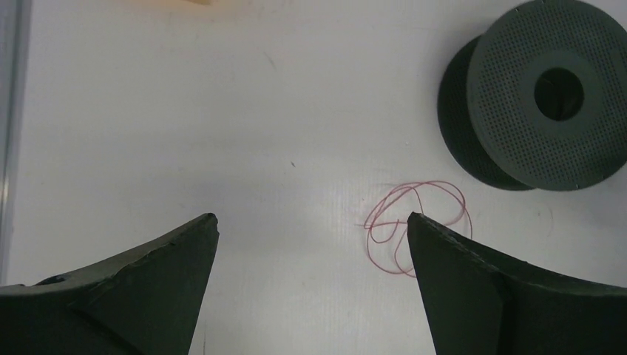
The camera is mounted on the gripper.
How far ahead, along the approach direction, is the spool from the gripper fingers?

Approximately 0.189 metres

In which direction and by how much should the end effector translate sideways to align with the spool?

Right 0.215 metres

